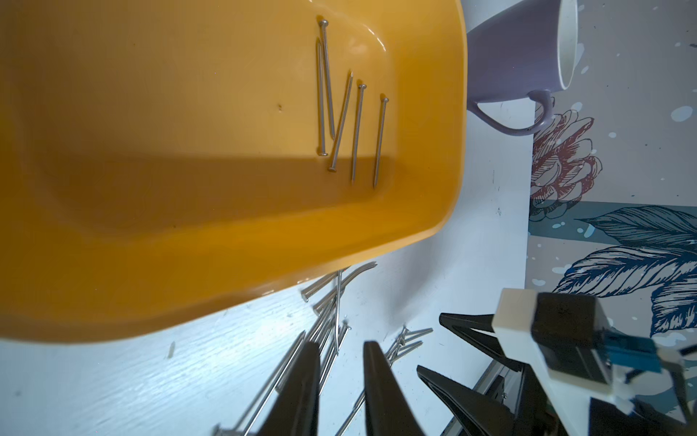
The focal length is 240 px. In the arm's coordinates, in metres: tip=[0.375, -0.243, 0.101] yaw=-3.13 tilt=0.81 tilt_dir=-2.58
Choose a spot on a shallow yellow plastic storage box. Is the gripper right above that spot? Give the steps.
Shallow yellow plastic storage box: at (175, 203)
Spot straight below the gripper: (258, 288)
Offset right in the picture ≈ -0.041 m
Offset up in the picture ≈ 0.052 m
Picture right, in the arm's axes = (cos(yaw), sin(yaw)) = (cos(-3.13), sin(-3.13)) = (-1.000, -0.012)
Picture up, in the arm's axes = (-sin(yaw), cos(yaw)) = (0.012, -1.000)
Move = offset right × picture right + offset up × picture up = -0.041 × (-1.000, -0.012) + 0.052 × (0.012, -1.000) = (0.042, -0.052) m
Goal = tip + move = (0.375, -0.243) + (0.042, -0.052) = (0.417, -0.295) m
Distance to move = √(0.042² + (-0.052)²) = 0.067 m
Lined up (within 0.02 m)? 0.067 ≥ 0.02, so no
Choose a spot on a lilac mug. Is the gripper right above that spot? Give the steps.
Lilac mug: at (521, 47)
Spot straight below the gripper: (258, 288)
Offset right in the picture ≈ 0.208 m
Offset up in the picture ≈ 0.176 m
Picture right, in the arm's axes = (cos(yaw), sin(yaw)) = (cos(-3.13), sin(-3.13)) = (-1.000, -0.012)
Picture up, in the arm's axes = (-sin(yaw), cos(yaw)) = (0.012, -1.000)
Move = offset right × picture right + offset up × picture up = 0.208 × (-1.000, -0.012) + 0.176 × (0.012, -1.000) = (-0.206, -0.178) m
Goal = tip + move = (0.375, -0.243) + (-0.206, -0.178) = (0.169, -0.421) m
Distance to move = √((-0.206)² + (-0.178)²) = 0.272 m
Lined up (within 0.02 m)? 0.272 ≥ 0.02, so no
